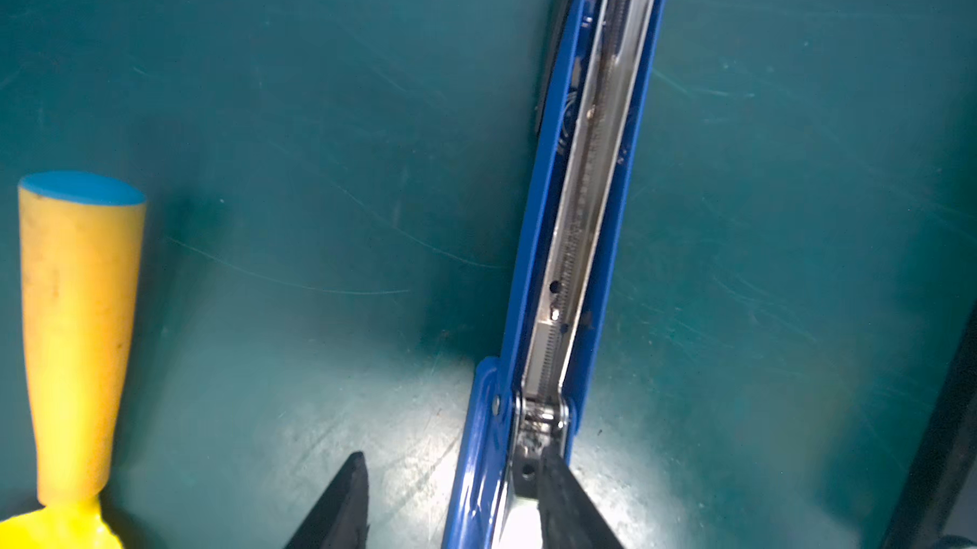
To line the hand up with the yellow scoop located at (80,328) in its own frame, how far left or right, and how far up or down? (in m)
0.107 metres left and 0.021 metres up
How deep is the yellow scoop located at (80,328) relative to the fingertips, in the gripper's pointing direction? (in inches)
roughly 1.0 inches
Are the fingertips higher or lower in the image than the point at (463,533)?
higher
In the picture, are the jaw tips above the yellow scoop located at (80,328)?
no
